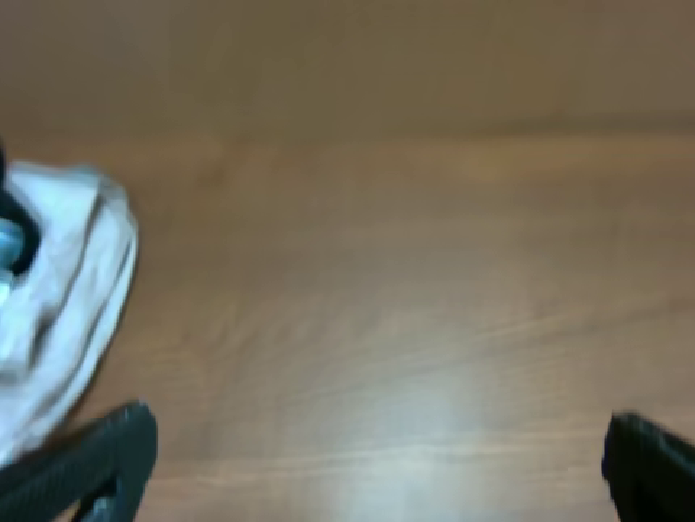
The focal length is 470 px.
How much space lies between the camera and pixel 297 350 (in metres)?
0.448

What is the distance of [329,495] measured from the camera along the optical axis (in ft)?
1.257

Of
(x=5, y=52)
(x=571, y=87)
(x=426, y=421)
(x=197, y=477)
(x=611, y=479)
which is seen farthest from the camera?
(x=571, y=87)

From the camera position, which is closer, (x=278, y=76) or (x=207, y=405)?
(x=207, y=405)

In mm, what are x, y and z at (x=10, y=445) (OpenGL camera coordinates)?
(-233, -129, -343)

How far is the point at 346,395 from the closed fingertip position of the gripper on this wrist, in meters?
0.344

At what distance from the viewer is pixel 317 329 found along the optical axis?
459 mm

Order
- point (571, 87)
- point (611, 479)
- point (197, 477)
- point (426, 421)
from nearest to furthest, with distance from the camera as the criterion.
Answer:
point (611, 479) < point (197, 477) < point (426, 421) < point (571, 87)

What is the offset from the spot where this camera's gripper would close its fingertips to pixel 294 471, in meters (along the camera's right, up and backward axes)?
(-0.050, -0.140, -0.297)

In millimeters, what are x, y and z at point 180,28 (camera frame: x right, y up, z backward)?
(-153, 214, -443)

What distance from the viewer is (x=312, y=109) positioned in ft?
1.798

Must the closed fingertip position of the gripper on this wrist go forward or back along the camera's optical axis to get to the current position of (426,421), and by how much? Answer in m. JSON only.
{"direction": "forward", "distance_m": 0.321}

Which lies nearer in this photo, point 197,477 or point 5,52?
point 197,477

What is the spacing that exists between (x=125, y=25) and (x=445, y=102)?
13.31 inches

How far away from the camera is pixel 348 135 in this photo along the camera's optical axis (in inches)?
23.19

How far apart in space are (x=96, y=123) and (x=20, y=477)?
0.564m

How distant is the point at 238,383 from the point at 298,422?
0.215 ft

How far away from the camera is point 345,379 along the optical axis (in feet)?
1.425

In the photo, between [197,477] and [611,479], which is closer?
[611,479]

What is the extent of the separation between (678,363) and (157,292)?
1.735 feet

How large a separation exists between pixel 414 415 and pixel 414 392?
21 mm

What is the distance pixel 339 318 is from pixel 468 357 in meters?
0.131

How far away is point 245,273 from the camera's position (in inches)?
19.27

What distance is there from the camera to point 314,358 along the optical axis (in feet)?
1.456

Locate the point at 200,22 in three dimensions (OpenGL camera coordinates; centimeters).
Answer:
(-13.4, 21.8, -44.0)

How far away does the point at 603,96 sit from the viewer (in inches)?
22.48

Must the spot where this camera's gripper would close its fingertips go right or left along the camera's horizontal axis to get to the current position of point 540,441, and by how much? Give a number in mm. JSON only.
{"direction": "right", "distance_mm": 168}
